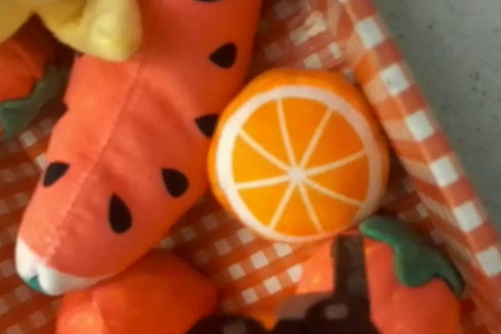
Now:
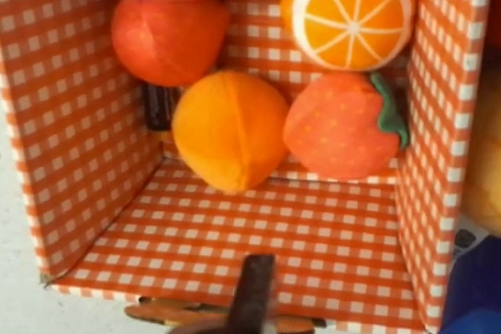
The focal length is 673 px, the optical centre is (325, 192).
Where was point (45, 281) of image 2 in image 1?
out of view
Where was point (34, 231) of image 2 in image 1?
out of view
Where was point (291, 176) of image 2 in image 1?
out of view
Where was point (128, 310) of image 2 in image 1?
out of view
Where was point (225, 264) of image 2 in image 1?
out of view
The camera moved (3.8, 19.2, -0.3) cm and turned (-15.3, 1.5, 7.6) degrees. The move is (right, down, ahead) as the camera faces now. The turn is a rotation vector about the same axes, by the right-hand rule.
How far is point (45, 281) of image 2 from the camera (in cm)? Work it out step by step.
Same point in image 1: out of view, so can't triangulate
Depth by eye ≈ 30.2 cm
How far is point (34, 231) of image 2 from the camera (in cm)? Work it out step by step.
Same point in image 1: out of view, so can't triangulate
Depth by eye ≈ 28.8 cm
